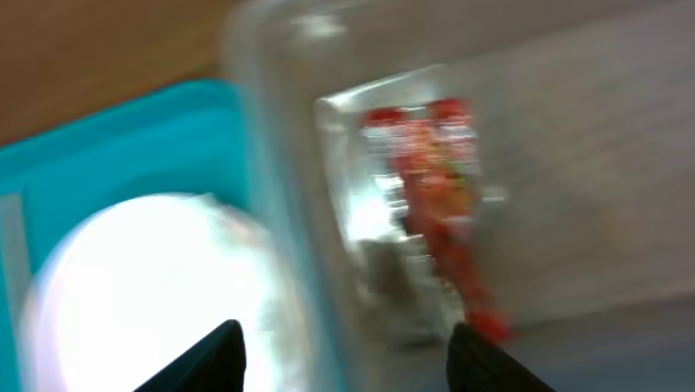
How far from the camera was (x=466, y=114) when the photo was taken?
0.219 meters

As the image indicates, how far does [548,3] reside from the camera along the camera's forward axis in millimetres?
207

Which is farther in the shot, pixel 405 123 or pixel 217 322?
pixel 217 322

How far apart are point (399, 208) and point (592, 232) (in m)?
0.105

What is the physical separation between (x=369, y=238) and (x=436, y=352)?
7.6 centimetres

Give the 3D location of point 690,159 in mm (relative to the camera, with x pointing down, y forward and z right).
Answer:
(-19, 206, 180)

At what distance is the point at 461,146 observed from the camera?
207 mm

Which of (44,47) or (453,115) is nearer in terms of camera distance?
(453,115)

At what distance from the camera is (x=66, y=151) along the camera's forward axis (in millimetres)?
261

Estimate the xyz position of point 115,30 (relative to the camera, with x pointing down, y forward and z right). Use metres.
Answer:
(-0.113, 0.266, -0.159)

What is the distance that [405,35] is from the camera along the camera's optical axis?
214 millimetres

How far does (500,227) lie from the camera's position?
0.217 m

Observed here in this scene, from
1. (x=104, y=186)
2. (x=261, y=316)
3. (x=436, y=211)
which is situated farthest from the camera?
(x=104, y=186)

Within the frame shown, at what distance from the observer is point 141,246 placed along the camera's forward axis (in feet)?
0.769

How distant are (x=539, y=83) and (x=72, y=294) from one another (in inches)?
11.88

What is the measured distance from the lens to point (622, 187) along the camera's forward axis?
211mm

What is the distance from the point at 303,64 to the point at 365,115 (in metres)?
0.053
